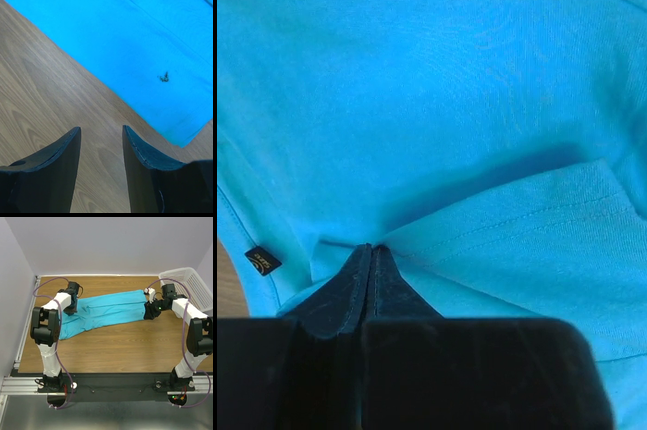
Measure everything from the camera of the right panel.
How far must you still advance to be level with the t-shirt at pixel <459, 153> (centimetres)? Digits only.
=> 2.3
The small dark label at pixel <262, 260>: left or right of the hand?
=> left
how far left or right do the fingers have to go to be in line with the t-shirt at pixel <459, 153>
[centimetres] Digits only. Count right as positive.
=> 3.3
